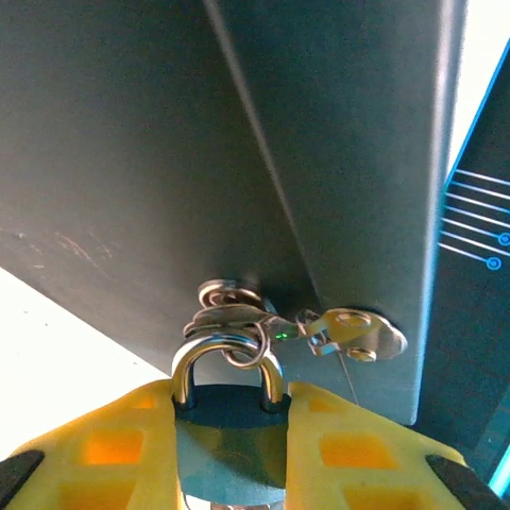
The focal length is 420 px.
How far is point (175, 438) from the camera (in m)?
0.066
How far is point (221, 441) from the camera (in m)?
0.065
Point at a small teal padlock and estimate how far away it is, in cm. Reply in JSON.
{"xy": [231, 425], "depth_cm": 7.1}
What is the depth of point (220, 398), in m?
0.081
